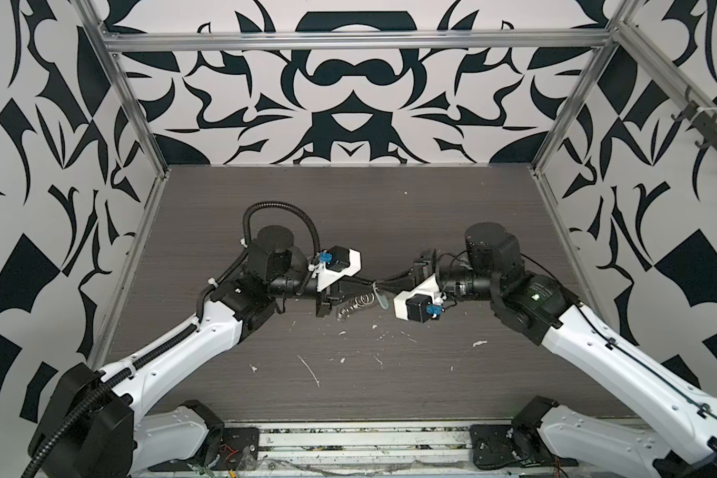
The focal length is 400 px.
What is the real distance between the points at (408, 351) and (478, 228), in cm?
42.0
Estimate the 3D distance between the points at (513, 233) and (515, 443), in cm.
40.2
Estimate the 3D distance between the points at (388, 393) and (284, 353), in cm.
23.8
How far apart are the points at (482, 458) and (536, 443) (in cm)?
12.9
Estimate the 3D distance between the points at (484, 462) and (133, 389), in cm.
64.3
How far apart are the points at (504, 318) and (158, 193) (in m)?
1.04
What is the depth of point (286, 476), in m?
0.73
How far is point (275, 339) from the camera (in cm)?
89.3
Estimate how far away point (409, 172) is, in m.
1.26
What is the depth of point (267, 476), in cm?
72.6
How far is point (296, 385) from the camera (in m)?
0.83
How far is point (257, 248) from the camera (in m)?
0.59
